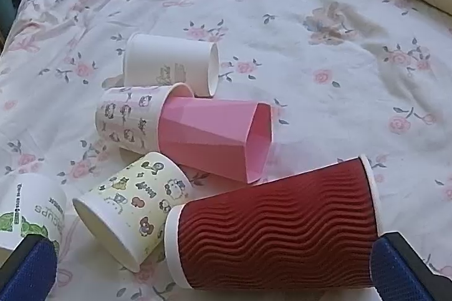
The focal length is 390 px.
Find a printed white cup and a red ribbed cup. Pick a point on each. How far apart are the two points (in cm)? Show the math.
Printed white cup: pixel (126, 209), depth ≈ 24.8 cm
Red ribbed cup: pixel (298, 232), depth ≈ 20.3 cm
Offset in the image plane ≈ 10.5 cm
Depth offset = 24.8 − 20.3 = 4.5 cm
Straight-line distance = √(offset in the image plane² + depth offset²) = √(10.5² + 4.5²) = 11.4 cm
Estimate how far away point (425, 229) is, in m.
0.249
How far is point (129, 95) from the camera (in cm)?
32.3
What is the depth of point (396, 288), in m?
0.094
